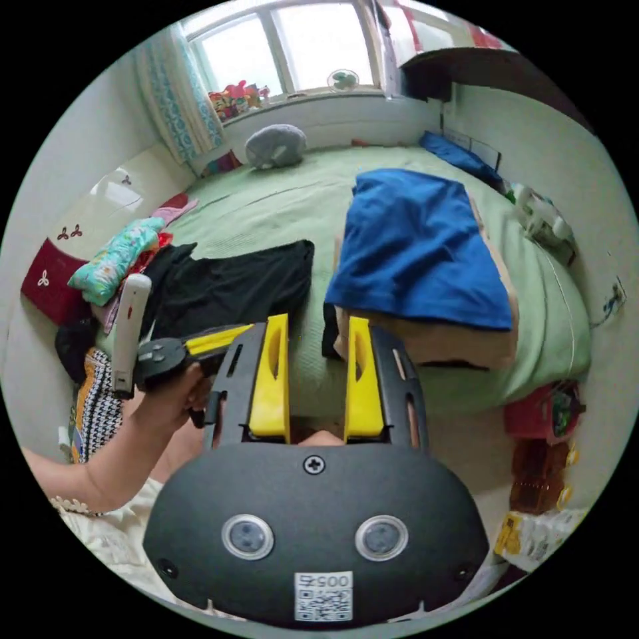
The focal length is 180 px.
Please report the distance between the lens and the spot at pixel (372,208). 8.3 in
Checking: how far is the spot at pixel (438,267) from my camera right now? 7.9 in
distance camera the spot at pixel (389,313) 7.8 in
Is the spot at pixel (319,296) set back farther from the camera than the spot at pixel (237,249)? No
Which is at less depth: the spot at pixel (337,456) or the spot at pixel (329,225)? The spot at pixel (337,456)
Please estimate how far the spot at pixel (337,456) lies from the spot at pixel (372,208). 10.2 in
